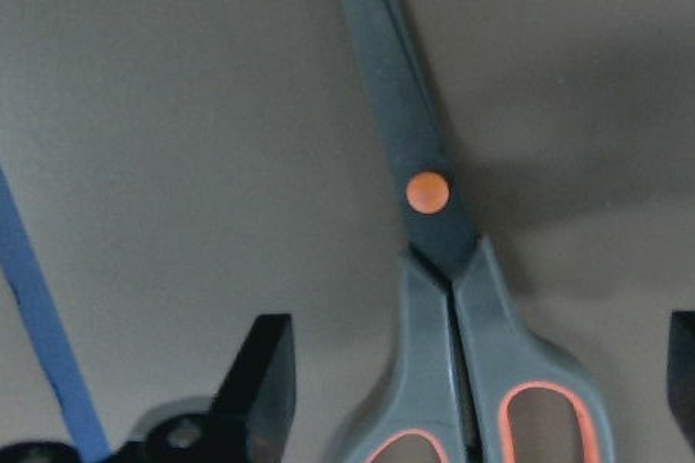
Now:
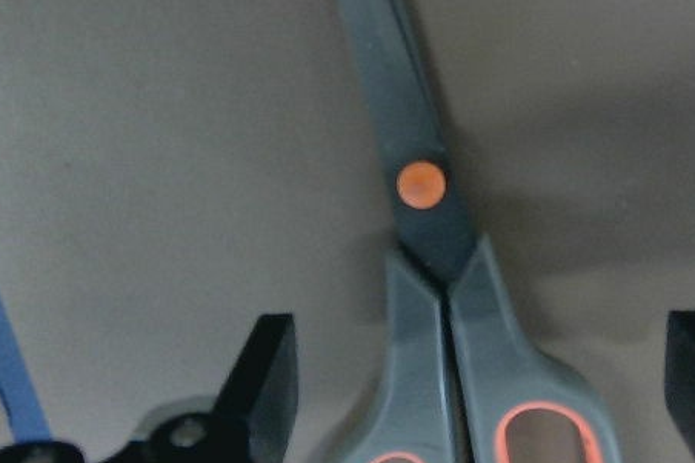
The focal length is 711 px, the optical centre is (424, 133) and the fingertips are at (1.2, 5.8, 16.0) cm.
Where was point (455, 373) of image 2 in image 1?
[461, 357]
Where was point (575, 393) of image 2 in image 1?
[570, 373]
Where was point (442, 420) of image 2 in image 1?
[450, 400]
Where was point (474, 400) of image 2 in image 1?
[478, 382]
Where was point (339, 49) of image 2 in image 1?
[351, 73]
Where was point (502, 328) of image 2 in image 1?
[502, 316]
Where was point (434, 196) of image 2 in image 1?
[439, 202]
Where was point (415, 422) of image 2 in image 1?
[427, 402]
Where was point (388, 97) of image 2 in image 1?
[396, 116]
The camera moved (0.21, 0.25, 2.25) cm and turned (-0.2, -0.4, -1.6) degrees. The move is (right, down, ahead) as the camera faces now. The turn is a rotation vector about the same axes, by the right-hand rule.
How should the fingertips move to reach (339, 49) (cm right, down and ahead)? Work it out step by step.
Same point in image 1: (351, 73)
Lens distortion: small
Corrected for the turn = (351, 73) rotated by (0.2, 0.4, 1.6) degrees = (358, 69)
Shift in y = 69 - 49 = 20 px
Pixels from centre = 69 - 133 = -64 px
Depth = (focal length × move down - pixels from centre × move ahead) / shift = (711 × 0.25 - (-64) × 2.25) / 20 = (177.75 - (-144)) / 20 = 321.75 / 20 = 16.1 cm
Right of the camera = (x - centre x) × depth / focal length = (339 - 424) × 16.1 / 711 = -1.9 cm
Down from the camera = (y - centre y) × depth / focal length = (49 - 133) × 16.1 / 711 = -1.9 cm
Offset = (right, down, depth) - fingertips = (-1.9, -1.9, 16.1) - (1.2, 5.8, 16.0) = (-3.1, -7.7, 0.1) cm
Between the fingers? no
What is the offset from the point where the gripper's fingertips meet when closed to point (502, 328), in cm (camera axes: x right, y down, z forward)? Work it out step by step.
Same point in image 1: (502, 316)
Lens distortion: small, but the point shifts too little to triangulate reliably
Depth by eye ≈ 16.0 cm
Right of the camera = (x - centre x) × depth / focal length = (502 - 424) × 16.0 / 711 = 1.8 cm
Down from the camera = (y - centre y) × depth / focal length = (328 - 133) × 16.0 / 711 = 4.4 cm
Offset = (right, down, depth) - fingertips = (1.8, 4.4, 16.0) - (1.2, 5.8, 16.0) = (0.6, -1.4, 0.0) cm
Between the fingers? maybe
